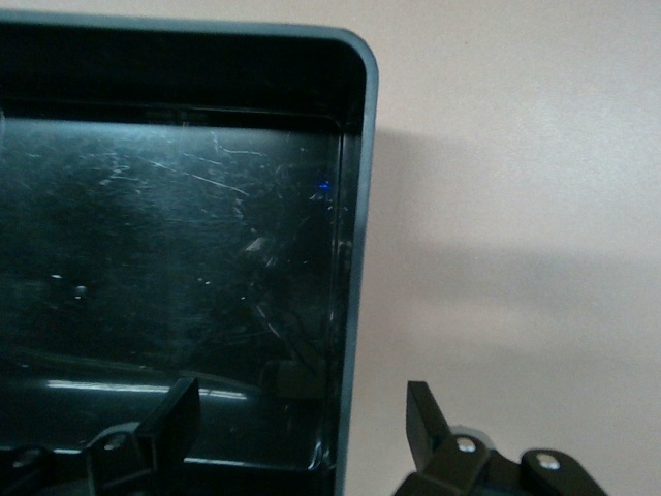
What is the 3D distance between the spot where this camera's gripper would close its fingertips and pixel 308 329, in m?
0.076

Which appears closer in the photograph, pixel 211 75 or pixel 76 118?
pixel 211 75

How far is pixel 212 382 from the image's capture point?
0.246 meters

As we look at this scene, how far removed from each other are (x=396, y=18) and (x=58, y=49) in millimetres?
155

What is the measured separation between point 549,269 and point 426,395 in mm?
138

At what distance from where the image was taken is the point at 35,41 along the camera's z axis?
136 millimetres

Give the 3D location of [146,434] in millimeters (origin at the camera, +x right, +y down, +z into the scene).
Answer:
(-54, 54, 115)

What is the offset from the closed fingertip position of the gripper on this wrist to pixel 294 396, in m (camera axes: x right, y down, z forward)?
(-0.013, 0.031, 0.083)

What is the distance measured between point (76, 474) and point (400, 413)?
186mm

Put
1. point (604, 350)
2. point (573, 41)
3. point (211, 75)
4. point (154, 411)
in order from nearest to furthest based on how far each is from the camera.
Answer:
point (154, 411), point (211, 75), point (573, 41), point (604, 350)

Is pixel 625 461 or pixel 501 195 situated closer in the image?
pixel 501 195

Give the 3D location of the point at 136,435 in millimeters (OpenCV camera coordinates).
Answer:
(-56, 53, 114)

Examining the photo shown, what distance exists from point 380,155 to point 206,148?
9.7cm

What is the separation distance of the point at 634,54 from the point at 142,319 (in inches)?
12.28

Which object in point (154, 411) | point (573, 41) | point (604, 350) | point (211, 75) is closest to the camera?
point (154, 411)

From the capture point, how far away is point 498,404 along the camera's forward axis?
24.6 cm

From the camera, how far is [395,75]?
0.699ft

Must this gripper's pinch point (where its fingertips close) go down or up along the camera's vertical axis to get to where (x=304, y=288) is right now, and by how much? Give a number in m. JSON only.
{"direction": "up", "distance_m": 0.037}

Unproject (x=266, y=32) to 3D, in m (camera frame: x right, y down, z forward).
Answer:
(-0.019, -0.063, 0.115)

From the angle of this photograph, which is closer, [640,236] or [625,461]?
[640,236]

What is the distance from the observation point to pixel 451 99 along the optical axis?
0.215m

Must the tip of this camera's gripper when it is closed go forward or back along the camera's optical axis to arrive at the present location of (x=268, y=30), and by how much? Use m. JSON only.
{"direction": "back", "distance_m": 0.049}

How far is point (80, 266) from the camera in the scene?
234 mm

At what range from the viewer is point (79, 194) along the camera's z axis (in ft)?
0.743

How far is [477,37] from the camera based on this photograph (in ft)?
0.686

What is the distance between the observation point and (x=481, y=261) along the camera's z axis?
0.230m

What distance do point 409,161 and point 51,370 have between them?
9.91 inches
